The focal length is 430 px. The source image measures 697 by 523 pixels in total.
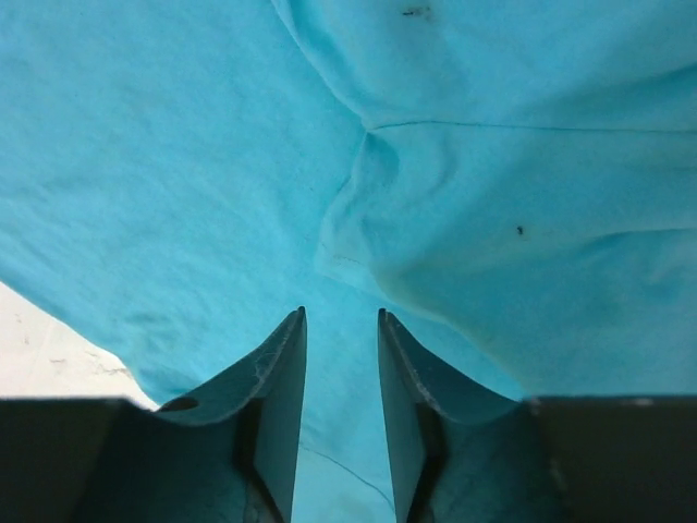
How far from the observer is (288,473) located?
105mm

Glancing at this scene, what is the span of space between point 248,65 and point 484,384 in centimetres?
16.7

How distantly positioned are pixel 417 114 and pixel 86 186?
0.16 meters

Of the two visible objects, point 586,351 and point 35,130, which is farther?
point 35,130

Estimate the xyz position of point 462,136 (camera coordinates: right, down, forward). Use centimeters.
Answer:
(4.2, -4.5, 15.2)

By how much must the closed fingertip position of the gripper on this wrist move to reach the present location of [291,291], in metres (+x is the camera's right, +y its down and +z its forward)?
(-0.024, -0.007, 0.050)

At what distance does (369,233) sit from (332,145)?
0.126 ft

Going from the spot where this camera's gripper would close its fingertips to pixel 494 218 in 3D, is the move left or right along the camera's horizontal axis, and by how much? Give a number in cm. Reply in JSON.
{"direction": "right", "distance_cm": 5.8}

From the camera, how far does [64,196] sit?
0.21 metres

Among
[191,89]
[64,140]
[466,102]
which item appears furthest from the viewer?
[64,140]

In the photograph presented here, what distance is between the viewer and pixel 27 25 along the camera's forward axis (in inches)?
6.89

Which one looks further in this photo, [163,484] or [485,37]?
[485,37]

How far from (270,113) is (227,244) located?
0.06 meters

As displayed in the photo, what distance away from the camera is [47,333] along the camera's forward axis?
259 mm

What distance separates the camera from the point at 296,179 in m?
0.17

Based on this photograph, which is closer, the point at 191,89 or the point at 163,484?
the point at 163,484

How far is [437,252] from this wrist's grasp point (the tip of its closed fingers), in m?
0.05

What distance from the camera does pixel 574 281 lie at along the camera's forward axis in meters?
0.16

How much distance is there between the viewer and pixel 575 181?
148 mm

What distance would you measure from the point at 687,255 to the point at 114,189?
0.24m

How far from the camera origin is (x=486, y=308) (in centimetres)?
17.8

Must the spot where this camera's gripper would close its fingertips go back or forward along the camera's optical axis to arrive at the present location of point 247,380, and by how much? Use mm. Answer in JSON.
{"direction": "back", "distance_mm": 62}

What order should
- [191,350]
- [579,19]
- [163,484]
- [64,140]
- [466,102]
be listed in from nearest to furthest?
[163,484]
[579,19]
[466,102]
[64,140]
[191,350]

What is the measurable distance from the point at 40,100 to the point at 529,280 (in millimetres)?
225

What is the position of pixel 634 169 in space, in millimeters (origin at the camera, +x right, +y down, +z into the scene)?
(95, -31, 140)

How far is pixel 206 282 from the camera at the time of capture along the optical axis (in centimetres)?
20.9

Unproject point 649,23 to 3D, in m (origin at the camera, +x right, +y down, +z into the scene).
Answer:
(0.086, -0.068, 0.120)
